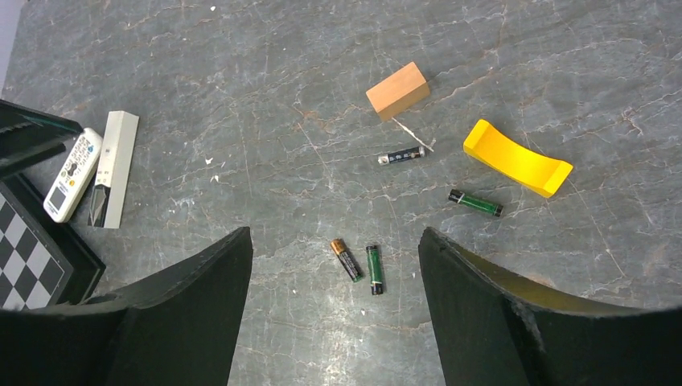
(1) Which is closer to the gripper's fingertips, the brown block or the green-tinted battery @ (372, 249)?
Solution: green-tinted battery
